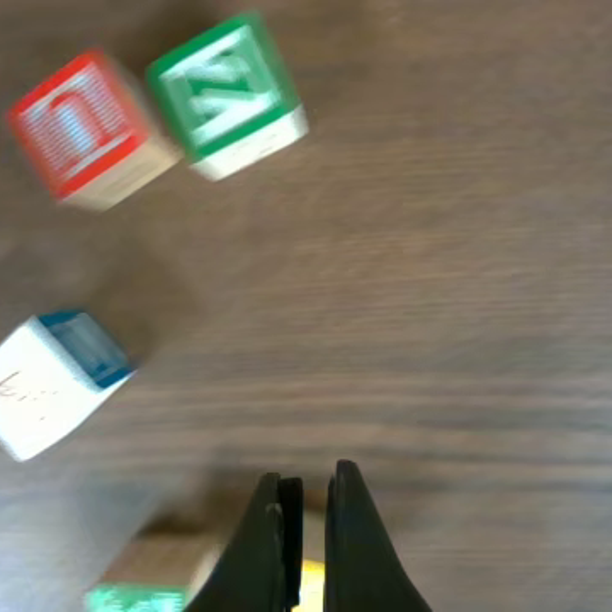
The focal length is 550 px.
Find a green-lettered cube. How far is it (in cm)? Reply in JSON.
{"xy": [220, 82], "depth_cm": 14.6}
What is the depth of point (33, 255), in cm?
18.8
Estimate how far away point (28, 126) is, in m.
0.153
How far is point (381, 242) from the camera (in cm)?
17.5
